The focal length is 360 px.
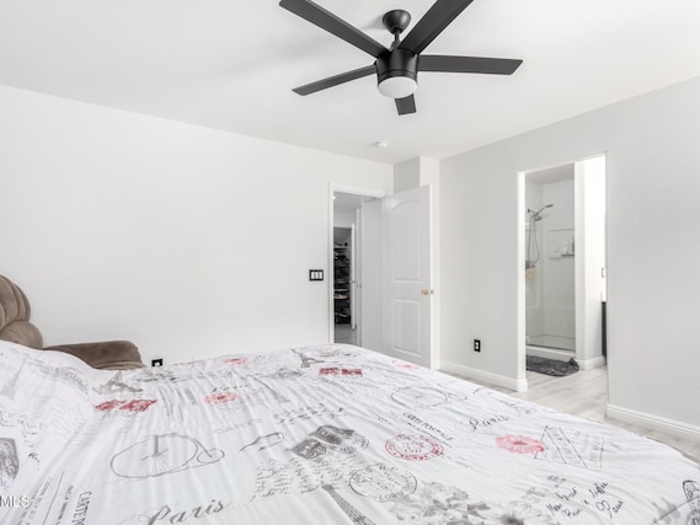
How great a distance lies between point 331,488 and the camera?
2.66 ft

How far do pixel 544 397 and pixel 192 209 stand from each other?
3.50 m

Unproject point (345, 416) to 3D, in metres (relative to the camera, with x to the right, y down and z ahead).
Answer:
(-0.02, 0.52, 1.23)

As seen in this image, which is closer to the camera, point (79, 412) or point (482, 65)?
point (79, 412)

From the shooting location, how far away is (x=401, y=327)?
13.3ft

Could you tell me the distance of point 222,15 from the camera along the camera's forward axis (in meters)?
1.72

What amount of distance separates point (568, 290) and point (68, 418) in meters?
5.70

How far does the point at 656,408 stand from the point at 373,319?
2858 millimetres

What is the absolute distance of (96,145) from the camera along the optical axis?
262 cm

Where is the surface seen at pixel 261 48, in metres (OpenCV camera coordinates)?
(-0.49, -1.18, 1.98)

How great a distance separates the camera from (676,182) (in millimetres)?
2548

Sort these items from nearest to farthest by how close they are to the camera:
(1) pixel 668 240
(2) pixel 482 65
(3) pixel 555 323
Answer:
(2) pixel 482 65 → (1) pixel 668 240 → (3) pixel 555 323

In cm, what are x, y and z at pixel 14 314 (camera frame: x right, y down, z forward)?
(-200, 31, 207)

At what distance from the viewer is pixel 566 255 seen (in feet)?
16.9

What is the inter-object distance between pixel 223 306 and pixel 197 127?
1559 mm

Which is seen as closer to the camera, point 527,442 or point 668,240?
point 527,442

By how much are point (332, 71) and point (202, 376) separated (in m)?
1.91

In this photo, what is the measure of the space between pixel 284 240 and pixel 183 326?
118cm

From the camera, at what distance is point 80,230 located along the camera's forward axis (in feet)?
8.37

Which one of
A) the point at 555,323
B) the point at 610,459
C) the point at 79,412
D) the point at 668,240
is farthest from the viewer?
the point at 555,323

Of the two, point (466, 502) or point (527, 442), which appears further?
point (527, 442)

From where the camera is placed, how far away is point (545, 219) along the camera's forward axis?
5.47m

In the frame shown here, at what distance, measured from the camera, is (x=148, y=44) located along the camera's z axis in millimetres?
1930
